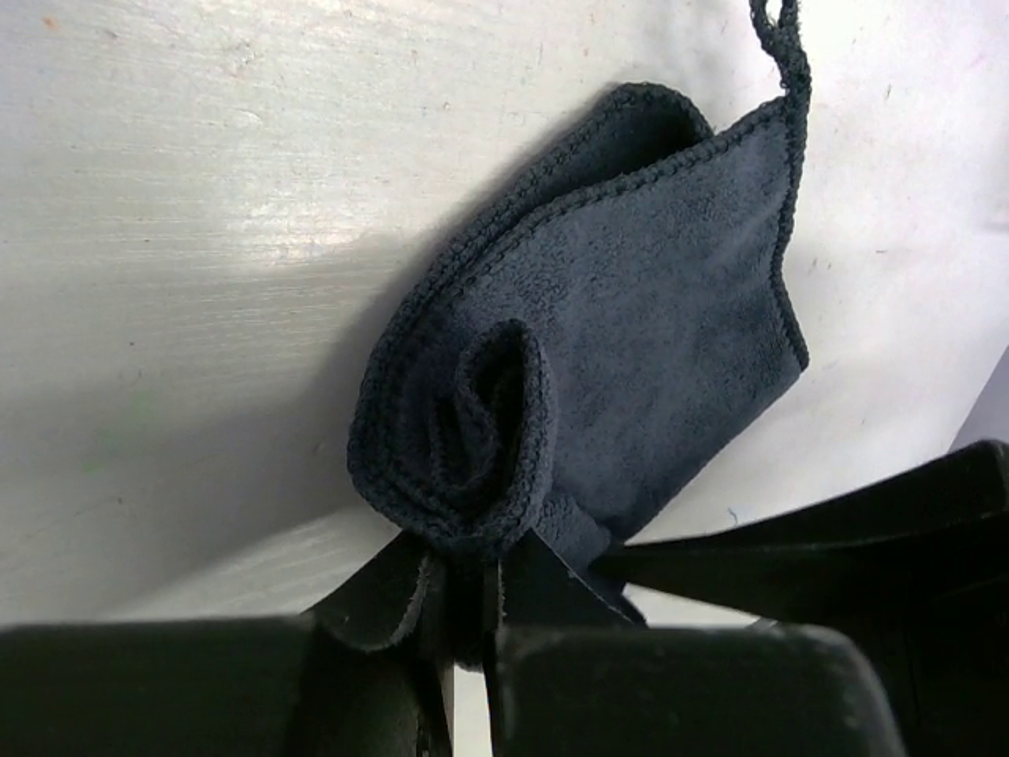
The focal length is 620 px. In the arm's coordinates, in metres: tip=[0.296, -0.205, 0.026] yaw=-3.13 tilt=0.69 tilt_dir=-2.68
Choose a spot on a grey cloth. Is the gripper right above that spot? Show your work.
Grey cloth: at (601, 330)
Where the gripper would land: (444, 449)
Offset right in the image ≈ 0.043 m
Offset up in the image ≈ 0.025 m
Image right, in the arm's axes = (cos(yaw), sin(yaw)) = (cos(-3.13), sin(-3.13)) = (-1.000, -0.012)
Image up, in the arm's axes = (-sin(yaw), cos(yaw)) = (0.012, -1.000)
Move = offset right × image right + offset up × image up = 0.043 × (-1.000, -0.012) + 0.025 × (0.012, -1.000) = (-0.043, -0.026) m
Target = tip + move = (0.296, -0.205) + (-0.043, -0.026) = (0.253, -0.231) m
Length of the move = √((-0.043)² + (-0.026)²) = 0.050 m
Lined up (within 0.02 m)? 0.050 ≥ 0.02, so no
